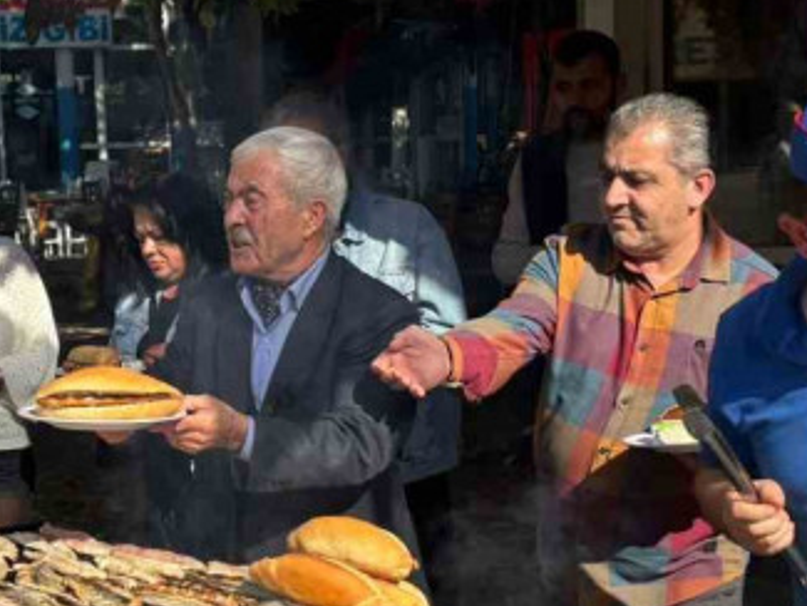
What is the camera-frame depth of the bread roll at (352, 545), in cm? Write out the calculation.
Edges: (295, 528), (419, 567)
Real span across the view ≈ 25.8 cm
Apparent span = √((419 − 295)² + (567 − 528)²) = 130 px
Focal length ≈ 1640 px
Distance from the camera = focal length × real span ÷ apparent span = 1640 × 25.8 ÷ 130 = 325.5 cm
